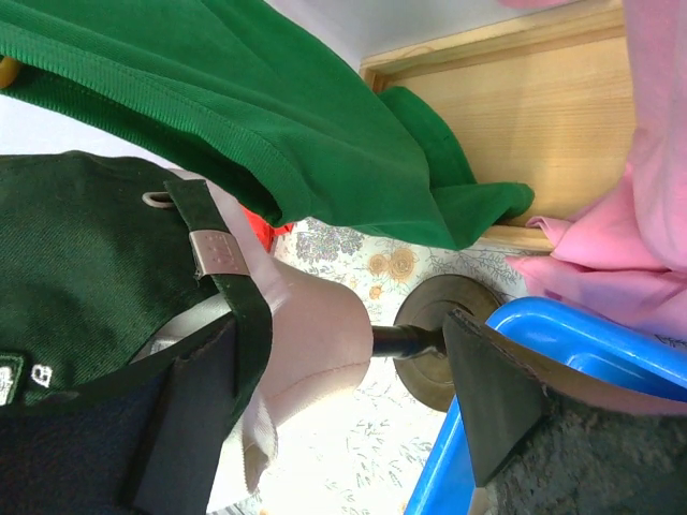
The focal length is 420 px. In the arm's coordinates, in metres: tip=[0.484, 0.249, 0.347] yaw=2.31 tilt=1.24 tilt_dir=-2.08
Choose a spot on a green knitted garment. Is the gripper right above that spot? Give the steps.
Green knitted garment: pixel (115, 54)
Going straight down, the gripper lands at: (560, 339)
Error right in the image ≈ -0.104 m
Error up in the image ≈ 0.134 m
Image right, in the arm's axes = (cos(yaw), sin(yaw)) = (cos(2.31), sin(2.31)) = (-0.674, 0.739)
Image up, in the arm's axes = (-sin(yaw), cos(yaw)) = (-0.739, -0.674)
Move = error right × image right + error up × image up = -0.104 × (-0.674, 0.739) + 0.134 × (-0.739, -0.674) = (-0.029, -0.167) m
Goal = tip + move = (0.484, 0.249) + (-0.029, -0.167) = (0.455, 0.082) m
Distance to move = √((-0.029)² + (-0.167)²) = 0.169 m
Lined up (within 0.02 m)? 0.169 ≥ 0.02, so no
